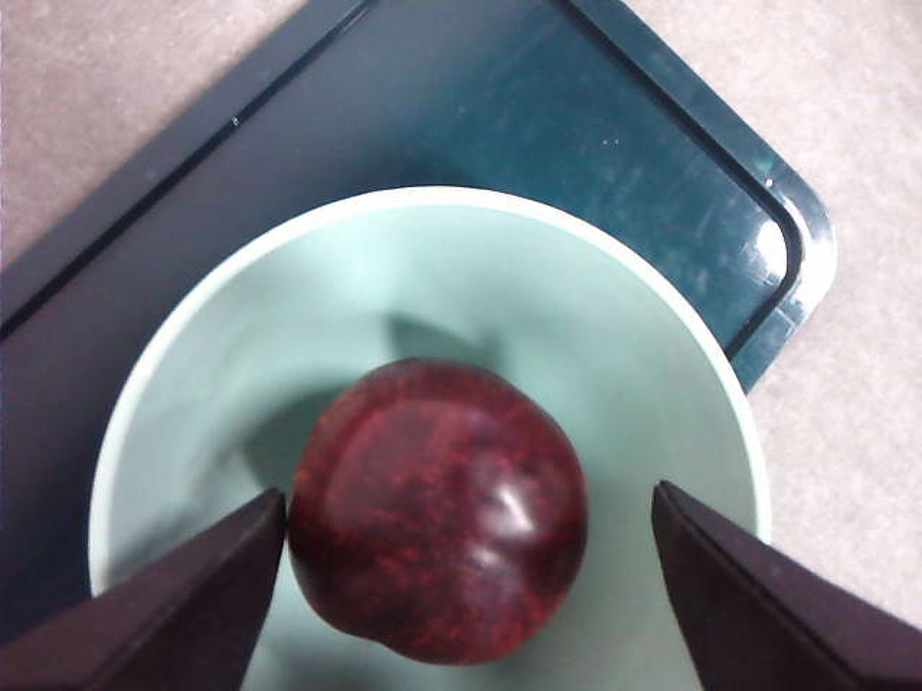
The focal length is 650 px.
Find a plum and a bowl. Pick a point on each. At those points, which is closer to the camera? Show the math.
Plum: at (468, 494), depth ≈ 11.1 cm
Bowl: at (649, 331), depth ≈ 13.7 cm
Depths: 11.1 < 13.7
Closer: plum
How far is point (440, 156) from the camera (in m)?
0.184
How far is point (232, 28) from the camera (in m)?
0.181
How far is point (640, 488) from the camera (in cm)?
15.3
